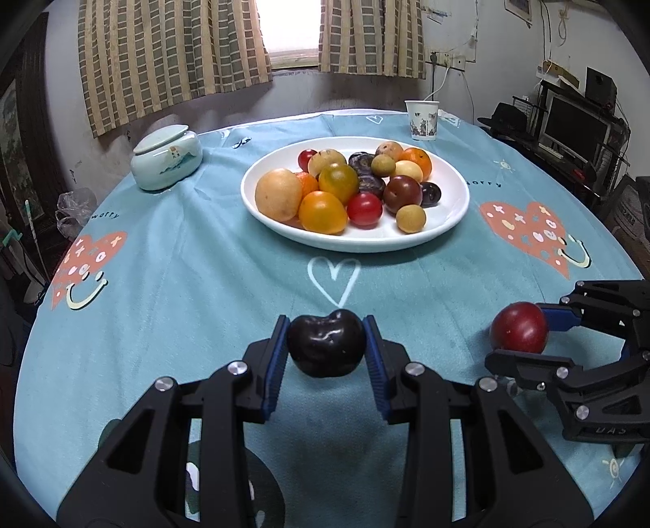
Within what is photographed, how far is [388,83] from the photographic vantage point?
2.986 ft

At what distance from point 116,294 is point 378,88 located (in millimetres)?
1183

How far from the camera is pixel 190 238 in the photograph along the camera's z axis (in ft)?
0.78

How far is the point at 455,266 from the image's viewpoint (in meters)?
0.20

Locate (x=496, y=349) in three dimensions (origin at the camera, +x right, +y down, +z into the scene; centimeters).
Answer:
(10.0, 5.4, 11.3)

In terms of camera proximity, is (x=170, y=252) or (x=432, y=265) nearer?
(x=432, y=265)

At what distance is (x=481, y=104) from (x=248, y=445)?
1578mm

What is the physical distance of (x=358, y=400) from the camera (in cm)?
12.9

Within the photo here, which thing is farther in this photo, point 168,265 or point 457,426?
point 168,265

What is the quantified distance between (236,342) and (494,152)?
1.777 feet

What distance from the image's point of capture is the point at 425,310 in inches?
6.73

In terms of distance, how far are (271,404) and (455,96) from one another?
1.42m

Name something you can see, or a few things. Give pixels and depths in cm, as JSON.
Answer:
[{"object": "teal tablecloth", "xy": [195, 293], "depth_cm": 18.7}, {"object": "dark plum", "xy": [326, 343], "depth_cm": 10.1}]

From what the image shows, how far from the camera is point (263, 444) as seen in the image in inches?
4.27

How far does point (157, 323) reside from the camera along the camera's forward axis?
6.46 inches

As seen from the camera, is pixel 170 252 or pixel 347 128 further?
pixel 347 128

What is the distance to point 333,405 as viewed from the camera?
0.13 m

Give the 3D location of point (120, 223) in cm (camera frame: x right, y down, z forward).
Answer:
(-29.7, -4.9, 27.1)
